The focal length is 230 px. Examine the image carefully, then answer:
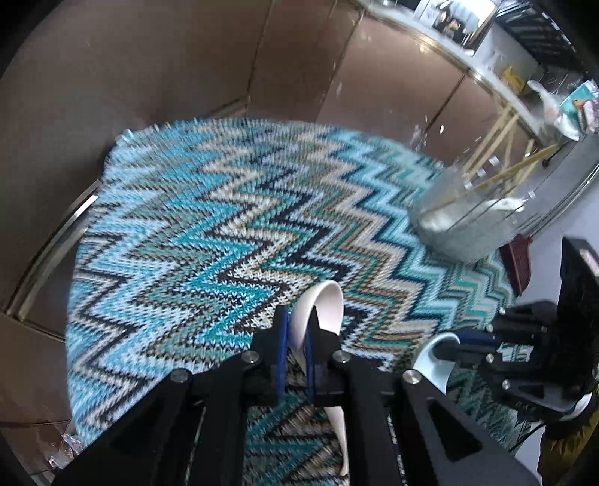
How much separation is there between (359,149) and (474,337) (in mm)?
268

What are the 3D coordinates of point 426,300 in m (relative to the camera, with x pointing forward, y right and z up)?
(0.204, 0.133, -0.049)

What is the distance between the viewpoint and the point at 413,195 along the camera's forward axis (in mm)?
285

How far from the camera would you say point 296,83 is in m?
0.534

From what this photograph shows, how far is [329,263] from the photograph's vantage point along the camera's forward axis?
0.629 feet

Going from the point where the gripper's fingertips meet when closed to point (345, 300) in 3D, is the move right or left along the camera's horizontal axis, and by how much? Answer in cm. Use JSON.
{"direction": "right", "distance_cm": 4.0}

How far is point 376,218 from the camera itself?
23.6cm

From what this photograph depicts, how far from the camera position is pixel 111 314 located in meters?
0.121

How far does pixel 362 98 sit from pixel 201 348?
1.009 m

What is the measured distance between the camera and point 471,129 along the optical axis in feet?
2.040

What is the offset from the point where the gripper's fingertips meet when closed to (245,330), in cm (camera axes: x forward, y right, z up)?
(1.8, -3.4, -1.9)

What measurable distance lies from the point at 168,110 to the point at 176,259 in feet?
0.787

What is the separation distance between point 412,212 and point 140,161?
1.029 feet

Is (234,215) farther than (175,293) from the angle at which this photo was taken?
Yes

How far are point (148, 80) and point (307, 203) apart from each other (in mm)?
252

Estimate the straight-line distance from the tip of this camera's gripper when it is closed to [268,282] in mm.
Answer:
45

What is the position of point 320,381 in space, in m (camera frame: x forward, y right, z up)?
(0.069, 0.008, -0.044)

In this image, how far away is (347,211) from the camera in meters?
0.227

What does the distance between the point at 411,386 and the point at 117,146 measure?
326 mm

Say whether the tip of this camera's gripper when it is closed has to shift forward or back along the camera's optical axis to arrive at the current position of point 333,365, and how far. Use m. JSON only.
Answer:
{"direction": "back", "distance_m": 0.056}

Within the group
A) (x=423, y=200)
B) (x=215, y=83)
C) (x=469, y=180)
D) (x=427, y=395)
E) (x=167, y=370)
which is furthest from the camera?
(x=215, y=83)

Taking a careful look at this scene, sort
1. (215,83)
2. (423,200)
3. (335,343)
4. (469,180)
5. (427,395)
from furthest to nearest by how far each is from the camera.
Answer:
(215,83)
(423,200)
(469,180)
(335,343)
(427,395)

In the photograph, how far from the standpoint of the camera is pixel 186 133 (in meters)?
0.222

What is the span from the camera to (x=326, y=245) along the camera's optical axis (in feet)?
0.654

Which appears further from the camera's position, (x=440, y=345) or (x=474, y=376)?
(x=474, y=376)

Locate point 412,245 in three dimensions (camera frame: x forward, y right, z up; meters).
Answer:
(0.234, 0.129, 0.007)

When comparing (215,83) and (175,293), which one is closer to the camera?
(175,293)
